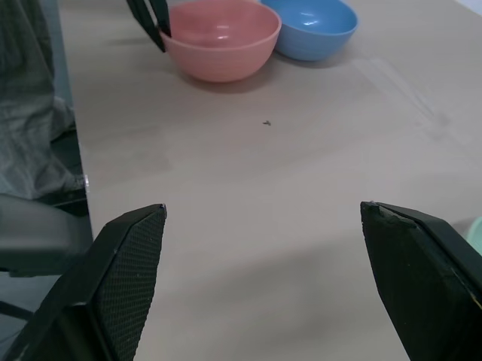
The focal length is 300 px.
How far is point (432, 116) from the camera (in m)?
0.367
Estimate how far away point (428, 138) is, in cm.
34.0
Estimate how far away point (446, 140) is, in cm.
34.4
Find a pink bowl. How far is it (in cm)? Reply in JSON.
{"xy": [223, 37], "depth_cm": 37.6}
